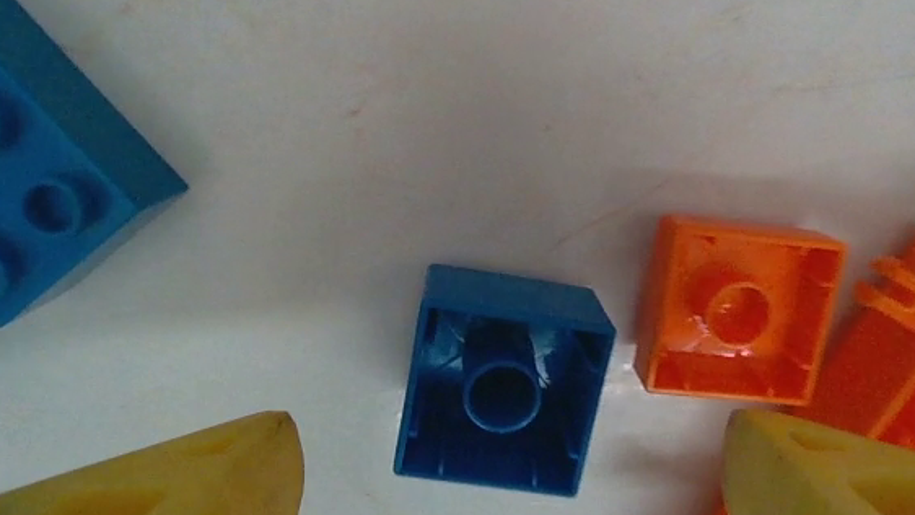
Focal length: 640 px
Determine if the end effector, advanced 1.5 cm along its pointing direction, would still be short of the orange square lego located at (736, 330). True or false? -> True.
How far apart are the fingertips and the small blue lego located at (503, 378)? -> ~2.0 cm.
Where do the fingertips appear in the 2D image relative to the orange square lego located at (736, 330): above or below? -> Below.
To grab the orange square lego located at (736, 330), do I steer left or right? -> Right.
